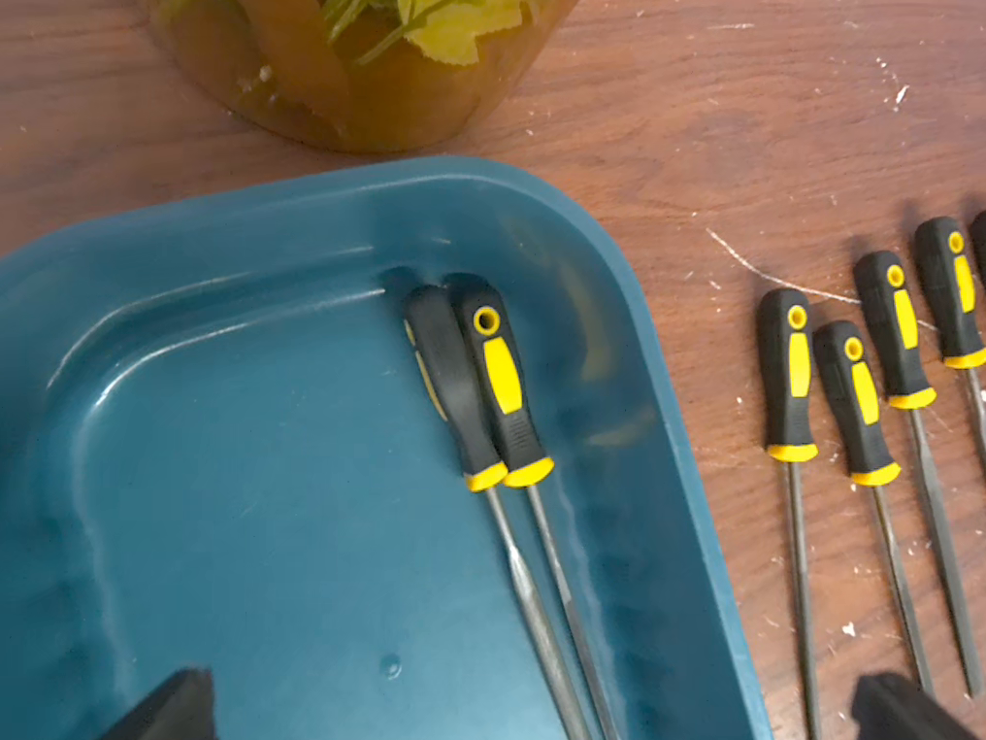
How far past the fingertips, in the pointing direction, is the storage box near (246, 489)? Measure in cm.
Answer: 8.9
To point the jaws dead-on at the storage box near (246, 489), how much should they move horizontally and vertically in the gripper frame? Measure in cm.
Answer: 8.2 left, 4.4 down
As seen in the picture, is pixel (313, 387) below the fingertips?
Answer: no
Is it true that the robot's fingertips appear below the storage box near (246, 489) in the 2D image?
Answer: yes
